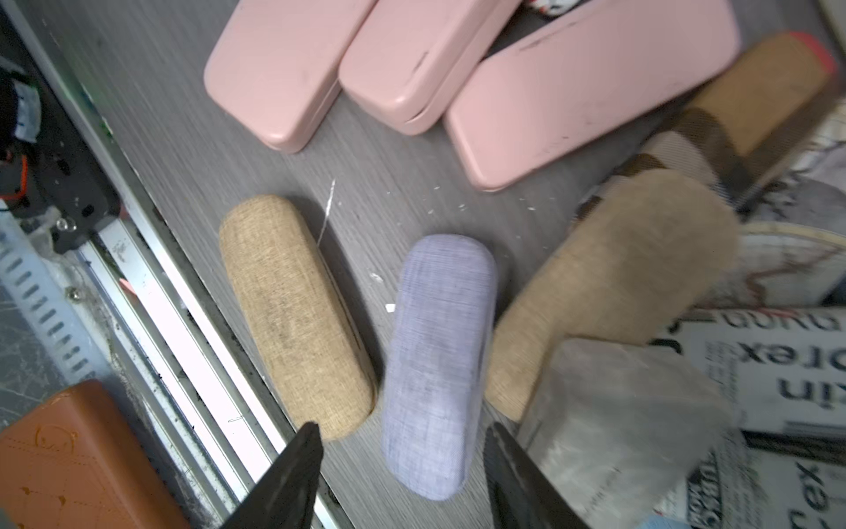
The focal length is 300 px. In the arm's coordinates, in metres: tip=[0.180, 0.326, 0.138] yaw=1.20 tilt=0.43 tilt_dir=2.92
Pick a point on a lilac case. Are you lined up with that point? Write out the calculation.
Lilac case: at (440, 357)
Where the gripper would land: (423, 350)
Error right in the image ≈ 0.011 m
Error up in the image ≈ -0.002 m
Image right, in the arm's axes = (cos(yaw), sin(yaw)) = (cos(1.20), sin(1.20)) = (0.362, 0.932)
Image up, in the arm's axes = (-sin(yaw), cos(yaw)) = (-0.932, 0.362)
Move = error right · image right + error up · image up = 0.011 · (0.362, 0.932) + (-0.002) · (-0.932, 0.362) = (0.006, 0.010) m
Goal = tip + move = (0.180, 0.326) + (0.006, 0.010) = (0.186, 0.336) m
Distance to move = √(0.006² + 0.010²) = 0.012 m
Lined up (within 0.02 m)? 0.012 < 0.02, so yes
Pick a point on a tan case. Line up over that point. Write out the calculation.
Tan case: at (293, 311)
Where the gripper would land: (423, 350)
Error right in the image ≈ -0.083 m
Error up in the image ≈ 0.020 m
Image right, in the arm's axes = (cos(yaw), sin(yaw)) = (cos(1.20), sin(1.20)) = (0.362, 0.932)
Image up, in the arm's axes = (-sin(yaw), cos(yaw)) = (-0.932, 0.362)
Move = error right · image right + error up · image up = -0.083 · (0.362, 0.932) + 0.020 · (-0.932, 0.362) = (-0.049, -0.070) m
Goal = tip + move = (0.180, 0.326) + (-0.049, -0.070) = (0.131, 0.256) m
Distance to move = √((-0.049)² + (-0.070)²) = 0.085 m
Already lined up (within 0.02 m)? 0.085 ≥ 0.02, so no
